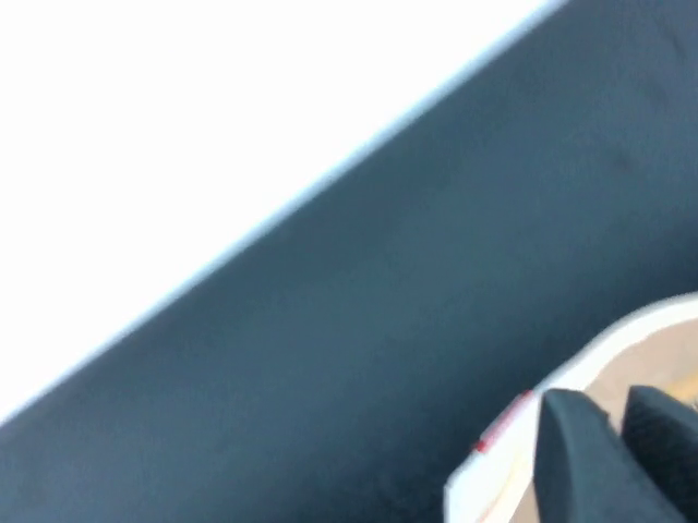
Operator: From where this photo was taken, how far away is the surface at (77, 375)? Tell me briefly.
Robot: I'd estimate 431 mm.
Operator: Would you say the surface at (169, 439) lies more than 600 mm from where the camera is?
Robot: No
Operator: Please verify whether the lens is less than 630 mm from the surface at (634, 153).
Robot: Yes
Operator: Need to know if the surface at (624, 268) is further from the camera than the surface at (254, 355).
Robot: No
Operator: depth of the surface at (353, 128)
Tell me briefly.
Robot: Maybe 395 mm.
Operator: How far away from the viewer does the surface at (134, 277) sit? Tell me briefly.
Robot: Close to 417 mm.
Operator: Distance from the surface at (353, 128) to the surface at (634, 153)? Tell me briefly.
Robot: They're about 155 mm apart.
